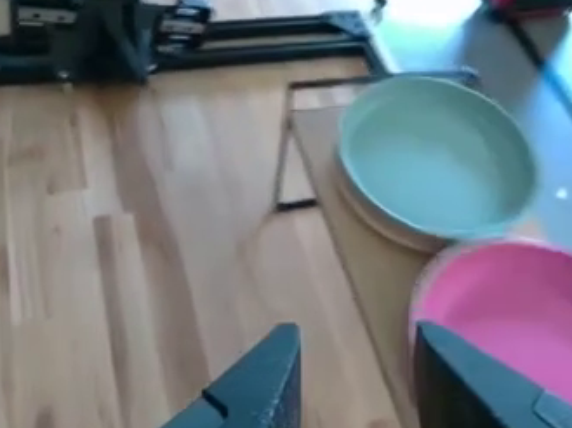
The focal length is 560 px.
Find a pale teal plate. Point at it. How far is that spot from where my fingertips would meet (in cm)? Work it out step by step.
Where the fingertips would meet: at (361, 346), depth ≈ 10.9 cm
Pale teal plate: at (438, 162), depth ≈ 53.2 cm
Ahead = object depth - fingertip depth = 53.2 - 10.9 = 42.3 cm
Right of the fingertips ≈ 11.4 cm
Down from the fingertips ≈ -10.2 cm
Distance = √(ahead² + right² + down²) = √(42.3² + 11.4² + (-10.2)²) = 45.0 cm
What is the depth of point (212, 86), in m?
0.77
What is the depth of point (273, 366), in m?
0.08
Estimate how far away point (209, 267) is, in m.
0.62
